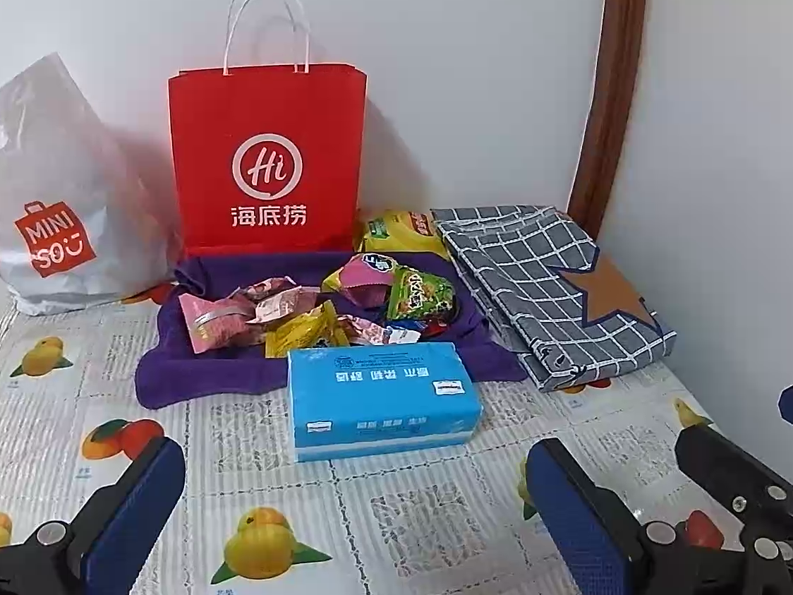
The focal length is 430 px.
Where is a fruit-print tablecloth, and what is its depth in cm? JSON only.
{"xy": [293, 536], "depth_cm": 29.6}
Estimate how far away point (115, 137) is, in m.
0.517
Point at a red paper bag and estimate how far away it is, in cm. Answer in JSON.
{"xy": [269, 162], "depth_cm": 48.9}
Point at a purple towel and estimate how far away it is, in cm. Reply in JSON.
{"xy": [195, 377], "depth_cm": 38.7}
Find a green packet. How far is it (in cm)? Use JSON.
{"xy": [420, 293], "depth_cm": 47.0}
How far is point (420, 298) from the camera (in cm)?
46.7
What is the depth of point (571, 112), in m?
0.652
